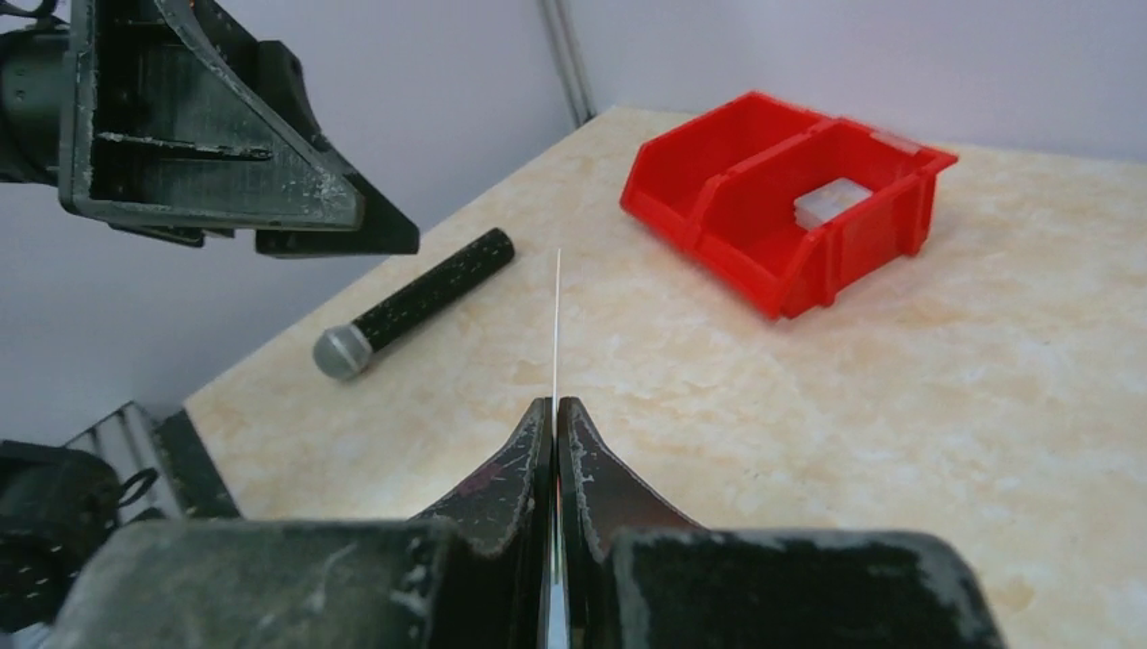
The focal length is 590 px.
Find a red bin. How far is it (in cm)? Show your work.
Location: (714, 223)
Edge pixels: (636, 159), (914, 253)
Size in pixels = sqrt((914 - 636)**2 + (253 - 159)**2) = 293 px
Real size ~ 26.9 cm
Distance from the camera = focal length * real size / size in pixels = 590 * 26.9 / 293 = 54.2 cm
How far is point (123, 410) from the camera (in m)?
0.641
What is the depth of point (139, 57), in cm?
19.0
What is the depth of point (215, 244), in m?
0.658
